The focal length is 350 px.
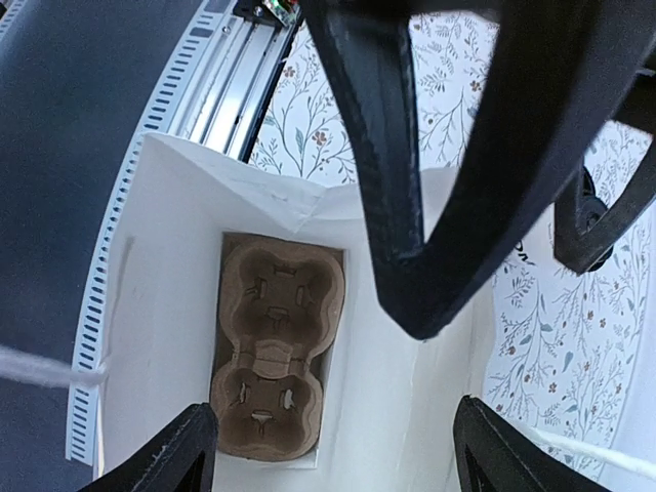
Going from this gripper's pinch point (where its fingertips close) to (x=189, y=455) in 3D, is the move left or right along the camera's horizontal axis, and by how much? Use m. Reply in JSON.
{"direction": "left", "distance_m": 0.039}

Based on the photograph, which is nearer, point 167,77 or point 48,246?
point 48,246

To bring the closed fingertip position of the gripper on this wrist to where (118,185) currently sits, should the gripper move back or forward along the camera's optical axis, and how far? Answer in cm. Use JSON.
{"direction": "forward", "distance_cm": 23.6}

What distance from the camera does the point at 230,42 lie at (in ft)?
1.20

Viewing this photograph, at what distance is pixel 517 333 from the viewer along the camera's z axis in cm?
39.4

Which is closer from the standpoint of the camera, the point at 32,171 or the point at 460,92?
the point at 32,171

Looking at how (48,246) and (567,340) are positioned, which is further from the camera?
(567,340)

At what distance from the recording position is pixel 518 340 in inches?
15.49

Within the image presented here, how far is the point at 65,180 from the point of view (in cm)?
31.6

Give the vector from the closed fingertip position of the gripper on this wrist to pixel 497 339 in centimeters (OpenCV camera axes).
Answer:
(20.6, 6.7, 29.4)

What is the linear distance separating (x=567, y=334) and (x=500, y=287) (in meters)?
0.15

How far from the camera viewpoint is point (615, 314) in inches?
17.08

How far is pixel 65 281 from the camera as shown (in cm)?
30.7

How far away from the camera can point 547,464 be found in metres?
0.05

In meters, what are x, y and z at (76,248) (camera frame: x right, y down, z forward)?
(-0.277, 0.005, 0.313)

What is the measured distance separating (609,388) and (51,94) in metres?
0.94

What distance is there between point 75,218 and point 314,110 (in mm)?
298

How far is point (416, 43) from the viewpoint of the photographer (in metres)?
0.41

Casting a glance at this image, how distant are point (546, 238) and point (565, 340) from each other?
15.2 centimetres

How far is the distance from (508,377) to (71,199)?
0.57 metres

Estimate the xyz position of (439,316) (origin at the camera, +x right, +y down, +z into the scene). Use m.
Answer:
(0.020, 0.013, 0.061)

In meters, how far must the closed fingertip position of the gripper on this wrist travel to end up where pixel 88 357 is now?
0.35

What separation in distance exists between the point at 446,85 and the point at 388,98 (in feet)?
1.38

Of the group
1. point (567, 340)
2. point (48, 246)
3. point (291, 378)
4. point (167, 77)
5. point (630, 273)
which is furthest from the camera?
point (630, 273)

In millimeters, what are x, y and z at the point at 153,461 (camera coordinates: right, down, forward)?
(-40, 49, 61)

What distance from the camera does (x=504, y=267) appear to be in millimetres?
399

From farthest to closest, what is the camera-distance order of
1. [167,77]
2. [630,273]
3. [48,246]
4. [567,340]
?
[630,273] → [567,340] → [167,77] → [48,246]
